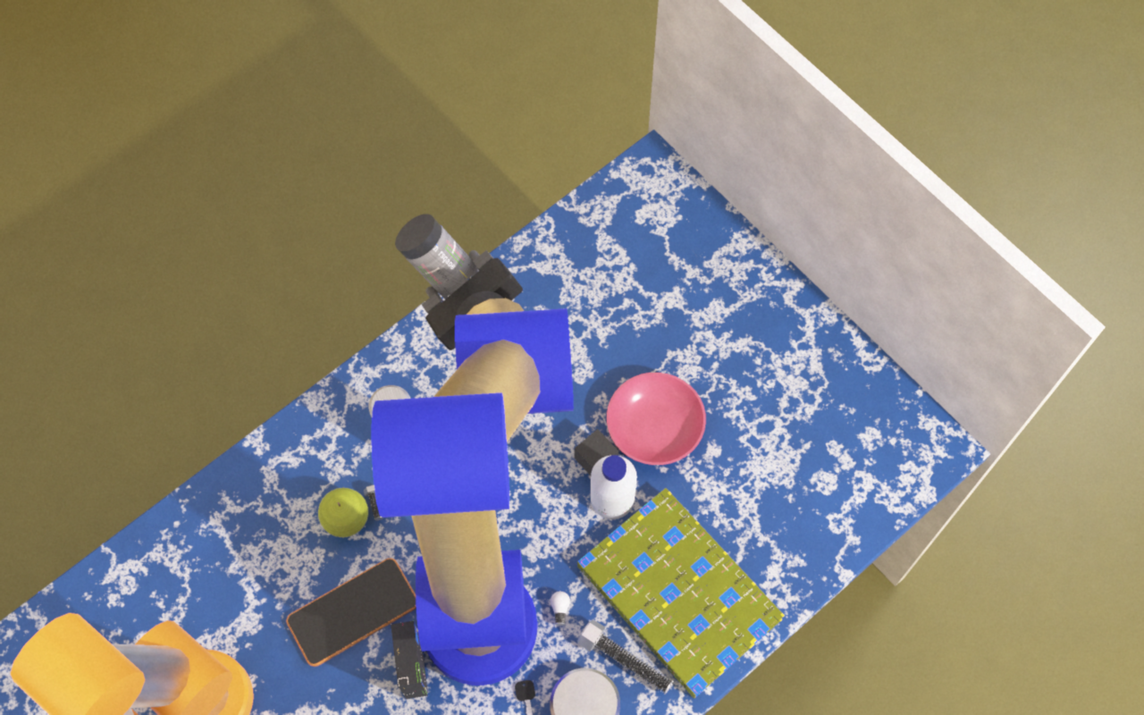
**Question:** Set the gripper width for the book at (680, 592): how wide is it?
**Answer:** approximately 15 cm

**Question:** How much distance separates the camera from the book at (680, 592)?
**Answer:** approximately 179 cm

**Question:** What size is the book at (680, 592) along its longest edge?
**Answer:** approximately 22 cm

